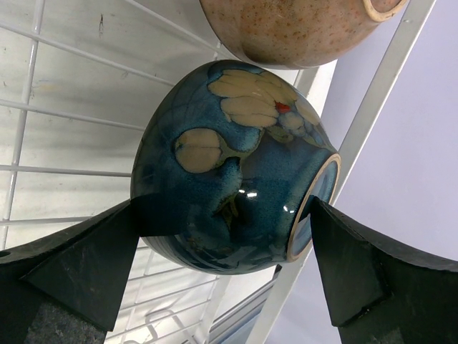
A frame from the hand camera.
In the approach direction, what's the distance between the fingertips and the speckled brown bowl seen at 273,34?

Roughly 5.1 centimeters.

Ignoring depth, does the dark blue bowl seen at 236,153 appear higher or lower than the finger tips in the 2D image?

Higher.

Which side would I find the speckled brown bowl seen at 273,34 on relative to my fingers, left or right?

Right.

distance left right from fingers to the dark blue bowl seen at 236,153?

Right by 0.6 centimeters.

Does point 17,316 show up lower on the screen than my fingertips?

Yes.

